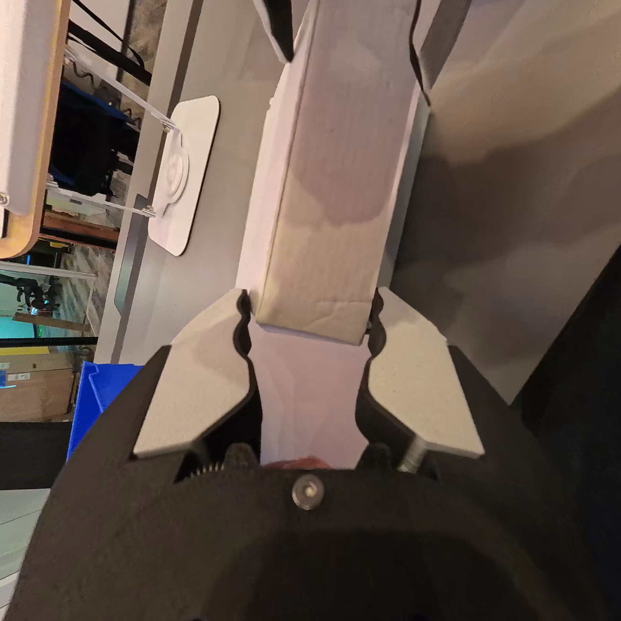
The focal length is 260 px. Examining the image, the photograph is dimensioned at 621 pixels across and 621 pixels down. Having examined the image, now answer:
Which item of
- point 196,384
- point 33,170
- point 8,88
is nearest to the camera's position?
point 196,384

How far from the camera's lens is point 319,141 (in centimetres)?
10.6

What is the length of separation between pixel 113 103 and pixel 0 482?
1.914 metres

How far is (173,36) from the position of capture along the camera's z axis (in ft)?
1.542

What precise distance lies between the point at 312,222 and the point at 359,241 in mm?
22

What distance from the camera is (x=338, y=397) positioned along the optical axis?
20.4cm

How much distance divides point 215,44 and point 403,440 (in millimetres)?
532

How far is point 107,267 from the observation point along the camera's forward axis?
317.0 centimetres

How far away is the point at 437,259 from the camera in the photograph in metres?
0.165

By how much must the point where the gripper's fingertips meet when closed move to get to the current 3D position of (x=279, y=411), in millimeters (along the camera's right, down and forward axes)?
(-29, 105, 102)

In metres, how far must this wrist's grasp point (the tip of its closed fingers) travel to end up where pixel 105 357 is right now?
0.699

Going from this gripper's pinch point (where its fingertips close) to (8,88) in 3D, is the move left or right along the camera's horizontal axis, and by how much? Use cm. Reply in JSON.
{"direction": "left", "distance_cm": 28.3}

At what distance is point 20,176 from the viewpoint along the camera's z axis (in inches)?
10.69

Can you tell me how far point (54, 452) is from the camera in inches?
36.88

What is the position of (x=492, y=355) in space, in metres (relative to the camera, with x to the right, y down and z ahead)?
(0.100, 0.025, 0.144)

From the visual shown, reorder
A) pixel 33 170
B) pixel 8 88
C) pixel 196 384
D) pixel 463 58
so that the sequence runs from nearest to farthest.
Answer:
1. pixel 196 384
2. pixel 463 58
3. pixel 8 88
4. pixel 33 170

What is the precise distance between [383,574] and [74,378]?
4.208 m

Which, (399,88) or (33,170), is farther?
(33,170)

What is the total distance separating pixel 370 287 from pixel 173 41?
0.651 meters

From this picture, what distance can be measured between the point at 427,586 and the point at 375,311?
0.294 feet

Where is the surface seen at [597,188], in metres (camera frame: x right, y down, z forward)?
(0.134, -0.057, 0.122)

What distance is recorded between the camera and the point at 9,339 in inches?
53.23

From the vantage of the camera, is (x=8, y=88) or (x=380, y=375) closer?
(x=380, y=375)

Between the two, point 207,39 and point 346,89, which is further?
point 207,39

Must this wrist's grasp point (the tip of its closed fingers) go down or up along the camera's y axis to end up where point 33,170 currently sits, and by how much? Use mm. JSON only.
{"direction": "up", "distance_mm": 140}

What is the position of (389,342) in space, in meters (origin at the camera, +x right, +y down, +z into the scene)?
(0.027, 0.011, 0.090)

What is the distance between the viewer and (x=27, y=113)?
257 mm
